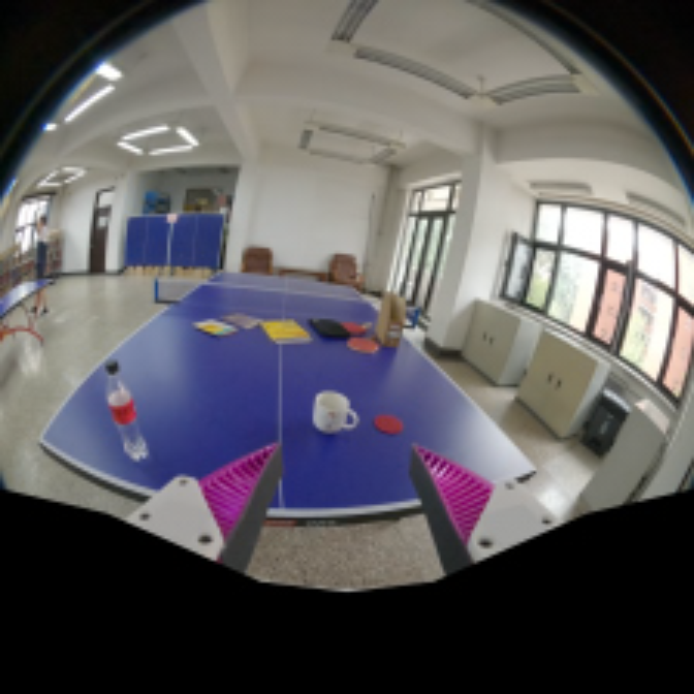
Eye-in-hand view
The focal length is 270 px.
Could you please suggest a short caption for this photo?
Gripper facing a cluttered ping-pong table
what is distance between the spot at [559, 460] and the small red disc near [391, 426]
~2.23 metres
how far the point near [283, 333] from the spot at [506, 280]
~3.78 metres
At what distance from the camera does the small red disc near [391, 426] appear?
~0.80 metres
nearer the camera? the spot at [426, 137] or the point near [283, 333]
the point near [283, 333]
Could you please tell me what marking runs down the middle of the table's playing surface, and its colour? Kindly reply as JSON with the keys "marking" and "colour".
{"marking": "line", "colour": "white"}
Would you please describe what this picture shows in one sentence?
A gripper with two magenta ribbed fingers faces a blue table tennis table holding a bottle, a mug, a red disc and various other items, in a bright room with large windows and cabinets.
